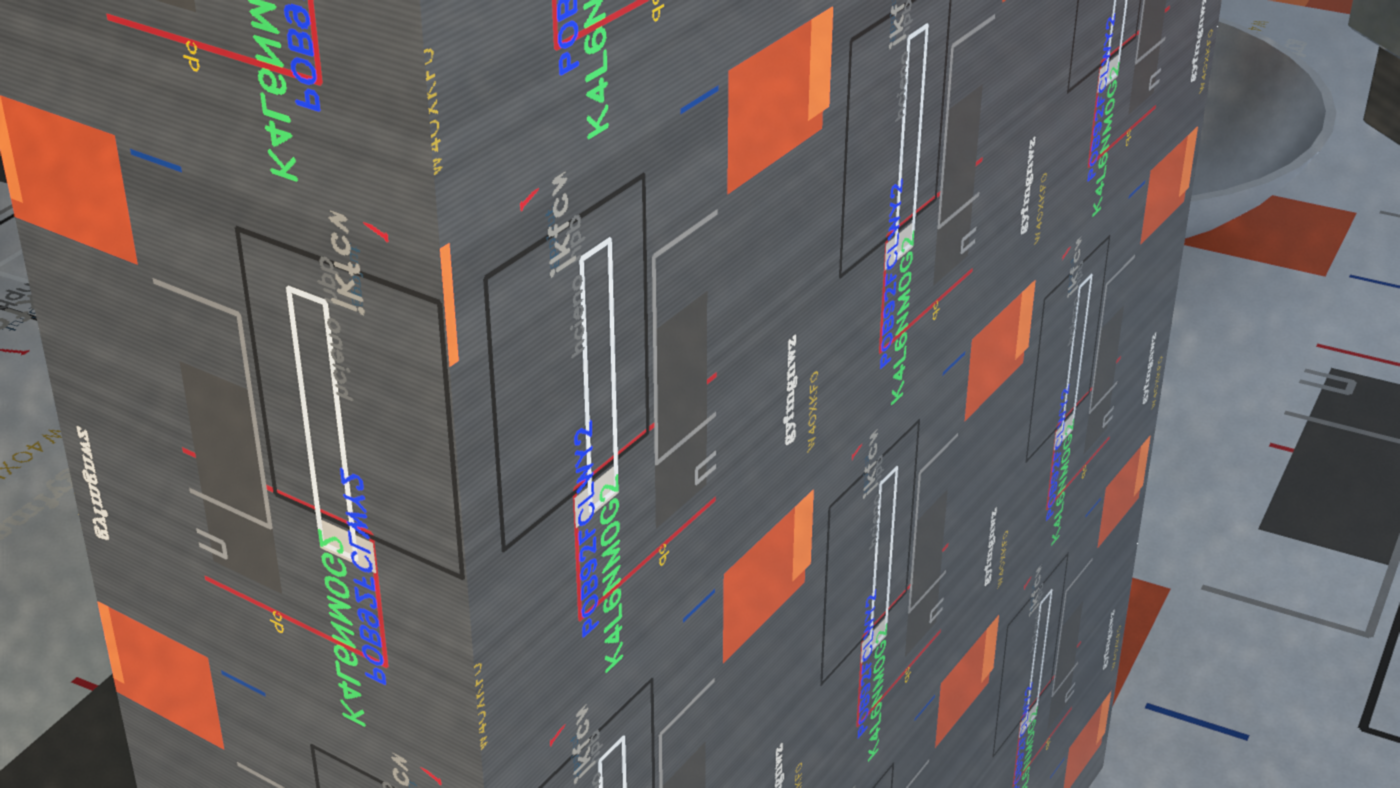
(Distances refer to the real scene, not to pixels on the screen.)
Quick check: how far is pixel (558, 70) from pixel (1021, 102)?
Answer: around 103 mm
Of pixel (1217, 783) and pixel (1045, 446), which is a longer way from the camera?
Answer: pixel (1217, 783)
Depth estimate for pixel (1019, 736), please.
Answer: around 338 mm
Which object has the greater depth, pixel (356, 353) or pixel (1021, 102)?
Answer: pixel (1021, 102)
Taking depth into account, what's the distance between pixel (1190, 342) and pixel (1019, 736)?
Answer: around 226 mm
